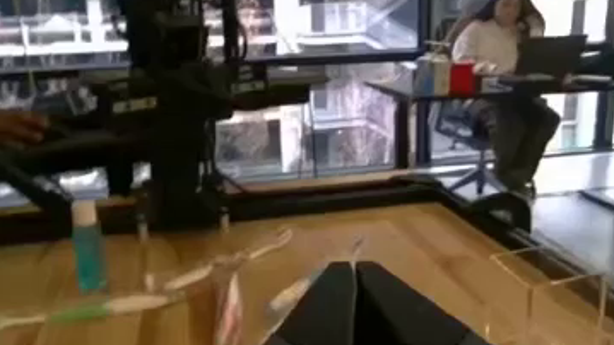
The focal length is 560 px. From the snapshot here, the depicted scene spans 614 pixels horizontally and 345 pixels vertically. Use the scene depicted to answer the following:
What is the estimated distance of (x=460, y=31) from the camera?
3039mm

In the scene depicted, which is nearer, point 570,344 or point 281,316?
point 570,344

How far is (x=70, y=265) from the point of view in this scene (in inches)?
24.48

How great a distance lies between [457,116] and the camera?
10.439 ft

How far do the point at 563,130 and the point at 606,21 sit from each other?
32.89 inches

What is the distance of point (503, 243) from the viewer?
644 millimetres

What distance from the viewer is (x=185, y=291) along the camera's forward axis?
554 mm

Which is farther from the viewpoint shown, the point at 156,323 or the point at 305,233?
the point at 305,233

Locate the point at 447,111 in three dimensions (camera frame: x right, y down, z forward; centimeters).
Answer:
(82.8, -35.6, 326.2)

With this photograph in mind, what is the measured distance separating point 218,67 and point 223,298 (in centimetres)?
23.9

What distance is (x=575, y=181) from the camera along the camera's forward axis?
136.40 inches

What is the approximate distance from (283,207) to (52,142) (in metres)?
0.498

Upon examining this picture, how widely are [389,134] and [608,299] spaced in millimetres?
3371

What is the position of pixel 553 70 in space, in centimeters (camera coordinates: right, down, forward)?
(117.4, -48.4, 262.9)

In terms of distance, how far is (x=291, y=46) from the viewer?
3615mm

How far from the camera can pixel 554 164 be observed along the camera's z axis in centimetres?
382.9

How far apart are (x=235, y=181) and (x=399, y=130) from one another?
1868 mm

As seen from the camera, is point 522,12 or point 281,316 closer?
point 281,316

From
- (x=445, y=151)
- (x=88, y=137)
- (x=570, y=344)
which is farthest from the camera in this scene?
(x=445, y=151)

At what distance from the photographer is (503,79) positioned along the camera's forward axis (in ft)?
8.272

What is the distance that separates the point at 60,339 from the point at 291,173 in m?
3.310

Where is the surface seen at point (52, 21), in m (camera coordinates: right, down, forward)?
(-1.457, -0.866, 3.167)

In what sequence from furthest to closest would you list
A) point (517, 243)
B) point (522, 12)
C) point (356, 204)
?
point (522, 12)
point (356, 204)
point (517, 243)
